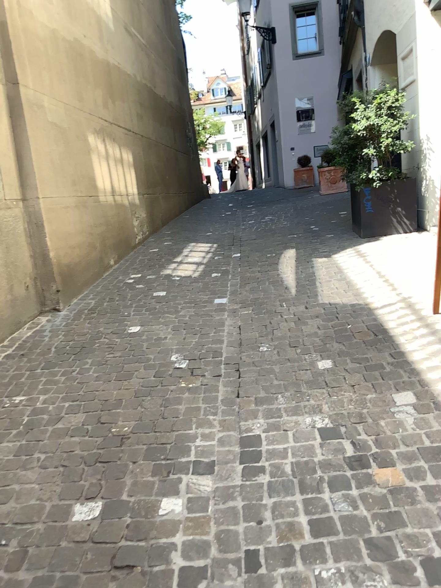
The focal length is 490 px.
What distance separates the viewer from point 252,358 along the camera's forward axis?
3055 mm

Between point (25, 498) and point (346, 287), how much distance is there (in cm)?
283

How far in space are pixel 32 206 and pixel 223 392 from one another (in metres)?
2.34

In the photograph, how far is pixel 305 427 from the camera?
2.28 m

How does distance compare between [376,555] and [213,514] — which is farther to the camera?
[213,514]

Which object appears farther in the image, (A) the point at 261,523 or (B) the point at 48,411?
(B) the point at 48,411

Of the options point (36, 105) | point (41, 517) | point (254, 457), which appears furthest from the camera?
point (36, 105)

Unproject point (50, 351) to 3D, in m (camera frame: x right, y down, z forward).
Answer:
(-1.19, 0.41, 3.42)

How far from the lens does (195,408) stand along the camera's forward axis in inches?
101

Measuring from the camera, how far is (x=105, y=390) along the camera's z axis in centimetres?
281

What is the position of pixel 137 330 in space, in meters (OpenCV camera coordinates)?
(-0.62, 0.29, 3.65)

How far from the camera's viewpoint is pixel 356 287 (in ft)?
12.9

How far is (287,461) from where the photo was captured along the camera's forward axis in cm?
207

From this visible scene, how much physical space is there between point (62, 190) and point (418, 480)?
3.78 metres

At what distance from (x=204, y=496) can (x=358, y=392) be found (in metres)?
0.98

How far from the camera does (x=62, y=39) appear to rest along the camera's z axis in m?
4.82

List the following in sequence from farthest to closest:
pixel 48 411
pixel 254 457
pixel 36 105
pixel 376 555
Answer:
pixel 36 105, pixel 48 411, pixel 254 457, pixel 376 555

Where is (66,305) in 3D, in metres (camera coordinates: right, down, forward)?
(-1.38, 0.12, 4.37)

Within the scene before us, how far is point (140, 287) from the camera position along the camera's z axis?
4.73 meters

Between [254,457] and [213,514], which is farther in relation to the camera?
[254,457]

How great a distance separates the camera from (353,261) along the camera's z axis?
4582 mm

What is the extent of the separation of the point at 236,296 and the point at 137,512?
249 cm

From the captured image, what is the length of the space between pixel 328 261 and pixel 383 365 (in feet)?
7.08
